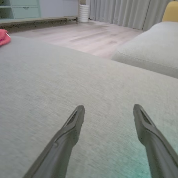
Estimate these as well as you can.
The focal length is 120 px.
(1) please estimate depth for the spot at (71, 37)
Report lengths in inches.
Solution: 78.2 in
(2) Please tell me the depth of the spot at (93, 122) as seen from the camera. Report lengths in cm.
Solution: 13.3 cm
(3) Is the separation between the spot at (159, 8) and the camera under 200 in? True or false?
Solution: True
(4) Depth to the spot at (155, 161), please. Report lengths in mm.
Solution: 56 mm
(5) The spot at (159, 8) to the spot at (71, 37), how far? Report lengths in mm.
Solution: 2476 mm
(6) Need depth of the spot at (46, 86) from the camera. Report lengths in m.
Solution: 0.190 m
